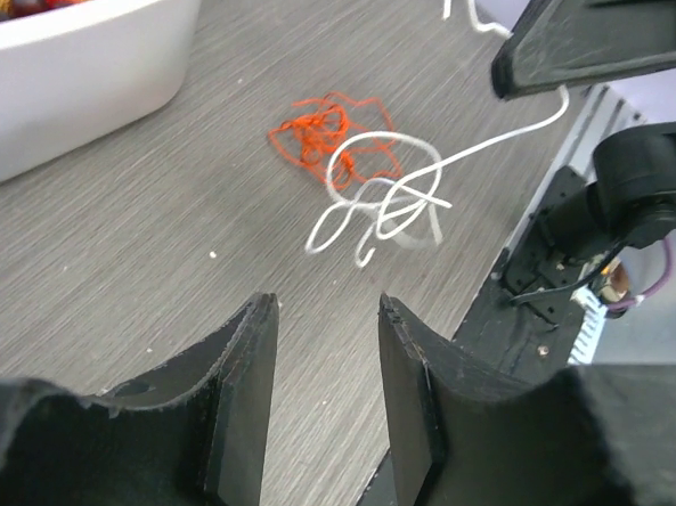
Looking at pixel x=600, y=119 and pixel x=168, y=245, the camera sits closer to pixel x=168, y=245.
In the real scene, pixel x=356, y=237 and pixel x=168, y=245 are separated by 0.151m, point to point.
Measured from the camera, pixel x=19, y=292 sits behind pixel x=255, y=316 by 0.156m.
